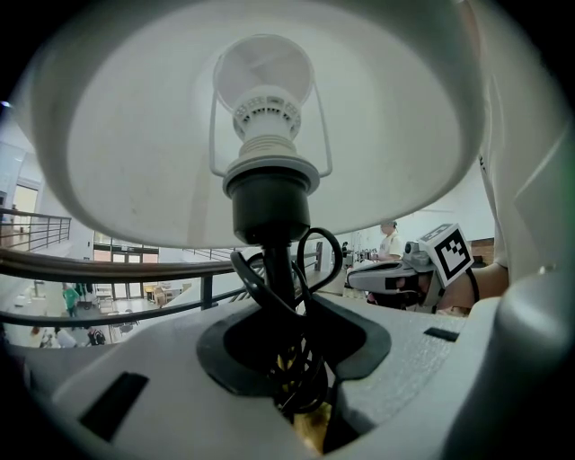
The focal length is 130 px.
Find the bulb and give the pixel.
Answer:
(265, 81)

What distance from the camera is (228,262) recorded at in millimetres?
848

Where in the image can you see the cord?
(309, 261)
